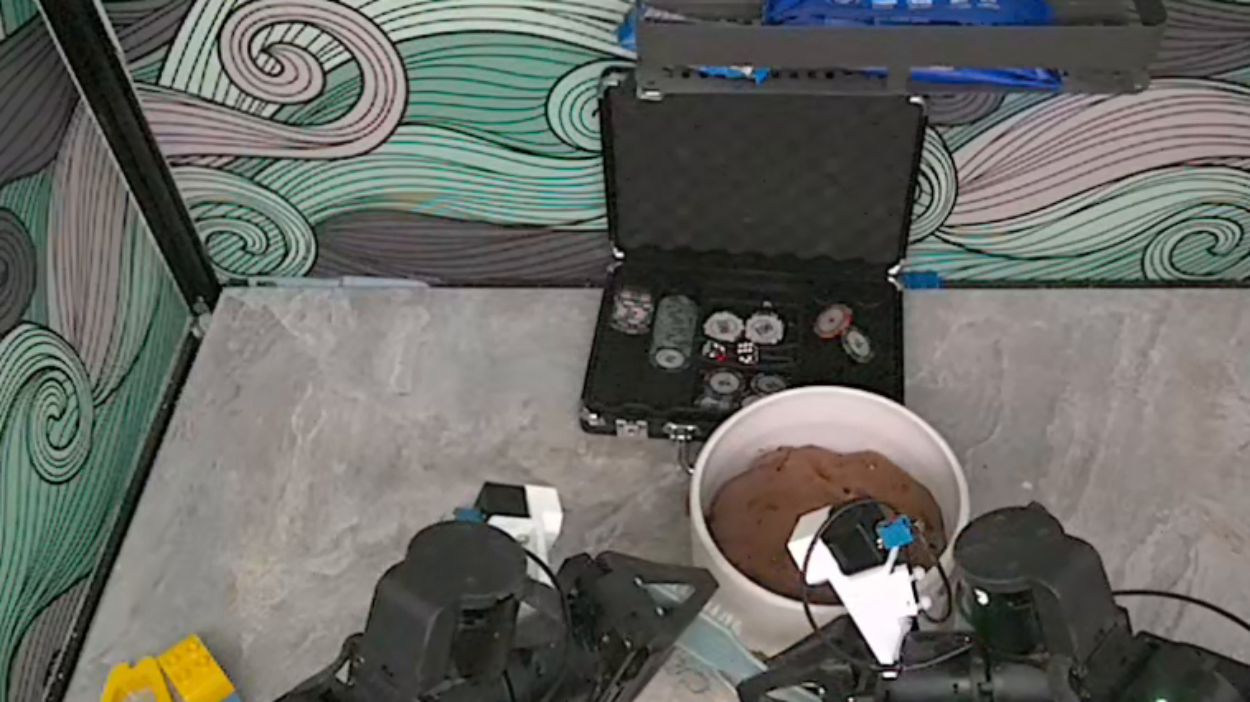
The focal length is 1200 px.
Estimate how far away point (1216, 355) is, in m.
1.184
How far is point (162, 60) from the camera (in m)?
1.073
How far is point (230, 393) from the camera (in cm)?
114.6
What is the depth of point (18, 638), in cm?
96.4
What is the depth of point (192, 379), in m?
1.159
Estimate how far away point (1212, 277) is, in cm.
127.6
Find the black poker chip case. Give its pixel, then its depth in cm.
(794, 210), 115.2 cm
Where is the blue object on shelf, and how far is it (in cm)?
(807, 2), 94.7 cm
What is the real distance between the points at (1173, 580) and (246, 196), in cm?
94.1
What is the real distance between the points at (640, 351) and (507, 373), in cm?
13.3
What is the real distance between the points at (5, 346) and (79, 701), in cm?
28.5
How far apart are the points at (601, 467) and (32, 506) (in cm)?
46.8
